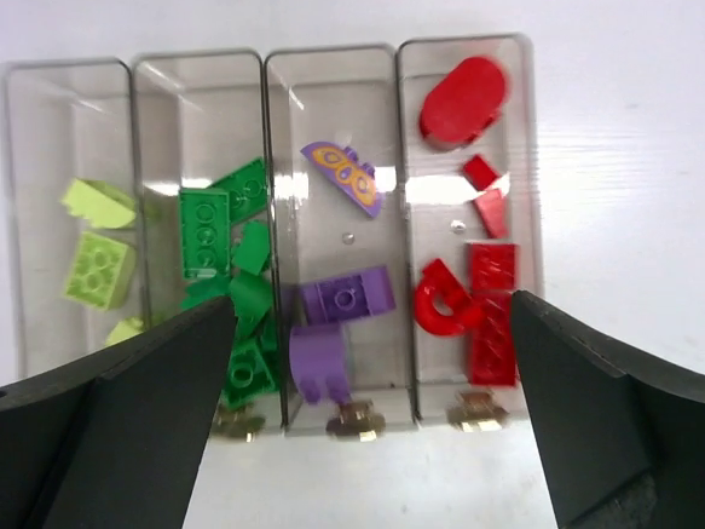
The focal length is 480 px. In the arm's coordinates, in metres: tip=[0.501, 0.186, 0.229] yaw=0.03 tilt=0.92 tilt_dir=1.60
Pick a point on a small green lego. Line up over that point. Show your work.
Small green lego: at (104, 262)
Spot straight below the gripper: (382, 282)
Gap right in the image ≈ -0.189 m
Gap up in the image ≈ 0.017 m
Image right, in the arm's axes = (cos(yaw), sin(yaw)) = (cos(0.03), sin(0.03)) = (1.000, 0.030)
Image up, in the arm's axes = (-sin(yaw), cos(yaw)) = (-0.030, 1.000)
Move = gap right × image right + gap up × image up = -0.189 × (1.000, 0.030) + 0.017 × (-0.030, 1.000) = (-0.190, 0.011) m
Goal = tip + move = (0.501, 0.186) + (-0.190, 0.011) = (0.311, 0.197) m
Length of the move = √((-0.190)² + 0.011²) = 0.190 m
Lined up before the move (within 0.02 m)? 0.190 ≥ 0.02, so no
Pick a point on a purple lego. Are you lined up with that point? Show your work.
Purple lego: at (354, 295)
Spot straight below the gripper: (382, 282)
Gap right in the image ≈ -0.018 m
Gap up in the image ≈ -0.008 m
Image right, in the arm's axes = (cos(yaw), sin(yaw)) = (cos(0.03), sin(0.03)) = (1.000, 0.030)
Image up, in the arm's axes = (-sin(yaw), cos(yaw)) = (-0.030, 1.000)
Move = gap right × image right + gap up × image up = -0.018 × (1.000, 0.030) + (-0.008) × (-0.030, 1.000) = (-0.018, -0.009) m
Goal = tip + move = (0.501, 0.186) + (-0.018, -0.009) = (0.483, 0.177) m
Length of the move = √((-0.018)² + (-0.009)²) = 0.02012 m
Lined up (within 0.02 m)? 0.02012 ≥ 0.02, so no
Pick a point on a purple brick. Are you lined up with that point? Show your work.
Purple brick: at (317, 346)
Spot straight below the gripper: (382, 282)
Gap right in the image ≈ -0.039 m
Gap up in the image ≈ -0.037 m
Image right, in the arm's axes = (cos(yaw), sin(yaw)) = (cos(0.03), sin(0.03)) = (1.000, 0.030)
Image up, in the arm's axes = (-sin(yaw), cos(yaw)) = (-0.030, 1.000)
Move = gap right × image right + gap up × image up = -0.039 × (1.000, 0.030) + (-0.037) × (-0.030, 1.000) = (-0.038, -0.038) m
Goal = tip + move = (0.501, 0.186) + (-0.038, -0.038) = (0.463, 0.148) m
Length of the move = √((-0.038)² + (-0.038)²) = 0.054 m
Lined up (within 0.02 m)? 0.054 ≥ 0.02, so no
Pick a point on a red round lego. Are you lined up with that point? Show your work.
Red round lego: at (462, 105)
Spot straight below the gripper: (382, 282)
Gap right in the image ≈ 0.053 m
Gap up in the image ≈ 0.112 m
Image right, in the arm's axes = (cos(yaw), sin(yaw)) = (cos(0.03), sin(0.03)) = (1.000, 0.030)
Image up, in the arm's axes = (-sin(yaw), cos(yaw)) = (-0.030, 1.000)
Move = gap right × image right + gap up × image up = 0.053 × (1.000, 0.030) + 0.112 × (-0.030, 1.000) = (0.050, 0.114) m
Goal = tip + move = (0.501, 0.186) + (0.050, 0.114) = (0.551, 0.300) m
Length of the move = √(0.050² + 0.114²) = 0.124 m
Lined up (within 0.02 m)? 0.124 ≥ 0.02, so no
